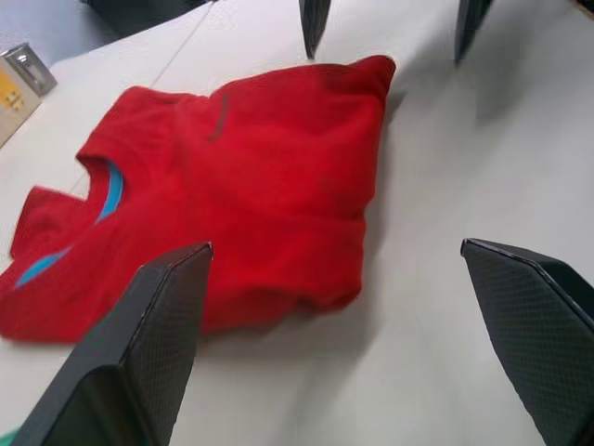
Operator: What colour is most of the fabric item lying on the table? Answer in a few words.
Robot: Bright red
Operator: Find out if the spot at pixel (x=180, y=203) is farther than 30 centimetres from the camera
Answer yes or no.
Robot: no
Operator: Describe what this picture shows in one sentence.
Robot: A red garment with blue showing at its neckline lies on a pale table, with dark gripper fingers reaching in from the lower edges and two dark tips visible at the top.
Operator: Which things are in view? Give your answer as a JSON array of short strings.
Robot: ["garment", "table surface", "gripper fingers", "two dark pointed tips at the top edge", "beige object with a grey metallic part at the left edge", "small green patch at the bottom left corner"]
